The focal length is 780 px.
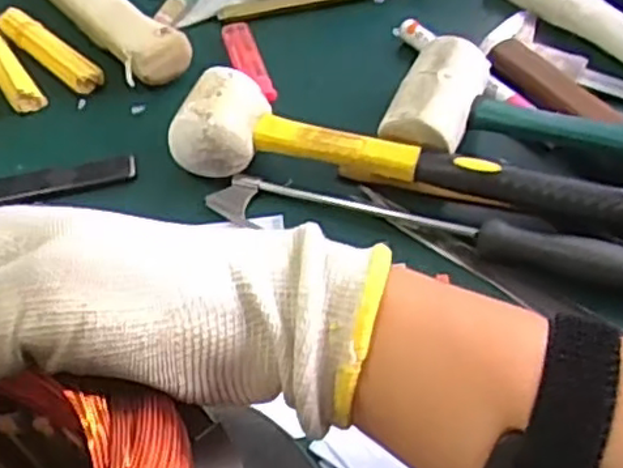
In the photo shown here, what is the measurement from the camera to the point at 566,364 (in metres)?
0.200

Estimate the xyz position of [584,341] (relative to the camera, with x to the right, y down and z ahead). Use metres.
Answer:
(0.073, 0.029, 0.206)

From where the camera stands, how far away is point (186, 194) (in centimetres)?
48.1

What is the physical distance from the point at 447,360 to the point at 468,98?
285 mm

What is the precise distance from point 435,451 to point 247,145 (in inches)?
11.05

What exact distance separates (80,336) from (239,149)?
0.275m

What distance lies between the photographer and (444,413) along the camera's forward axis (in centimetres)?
20.7

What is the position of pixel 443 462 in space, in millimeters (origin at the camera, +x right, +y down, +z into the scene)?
(36, 62, 210)

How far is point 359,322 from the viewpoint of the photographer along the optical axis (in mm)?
210

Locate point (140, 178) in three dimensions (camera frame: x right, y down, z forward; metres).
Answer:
(-0.105, -0.034, 0.490)

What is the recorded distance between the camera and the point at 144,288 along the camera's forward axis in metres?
0.200

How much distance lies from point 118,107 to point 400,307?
370 millimetres

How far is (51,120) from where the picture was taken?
53.4cm

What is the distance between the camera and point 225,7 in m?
0.581

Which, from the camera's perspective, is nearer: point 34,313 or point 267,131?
point 34,313

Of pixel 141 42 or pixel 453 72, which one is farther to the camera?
pixel 141 42

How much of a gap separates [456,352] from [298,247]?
0.052 m

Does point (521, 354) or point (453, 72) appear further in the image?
point (453, 72)

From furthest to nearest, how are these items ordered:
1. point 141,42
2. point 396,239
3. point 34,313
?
point 141,42
point 396,239
point 34,313

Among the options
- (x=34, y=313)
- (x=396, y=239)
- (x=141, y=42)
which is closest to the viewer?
(x=34, y=313)

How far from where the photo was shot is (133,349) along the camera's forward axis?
19.7 centimetres

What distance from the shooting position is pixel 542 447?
0.198m

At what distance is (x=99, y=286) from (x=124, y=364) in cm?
2.0
